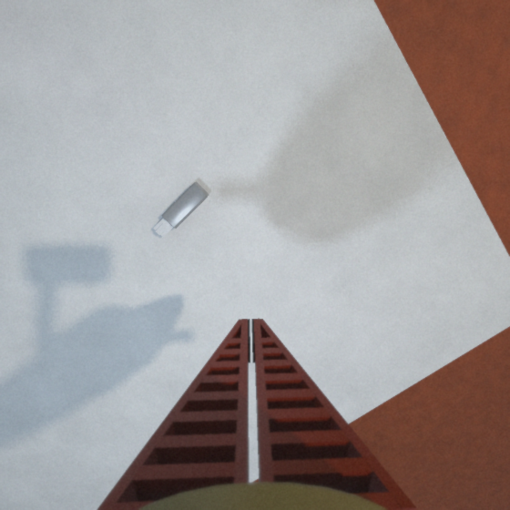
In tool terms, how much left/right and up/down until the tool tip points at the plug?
5.9 centimetres left and 4.3 centimetres up.
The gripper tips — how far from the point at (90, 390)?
28.1 centimetres.
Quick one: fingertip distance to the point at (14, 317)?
28.1 centimetres.
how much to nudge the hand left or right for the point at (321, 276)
7.5 centimetres right.
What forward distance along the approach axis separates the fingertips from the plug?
11.1 centimetres.
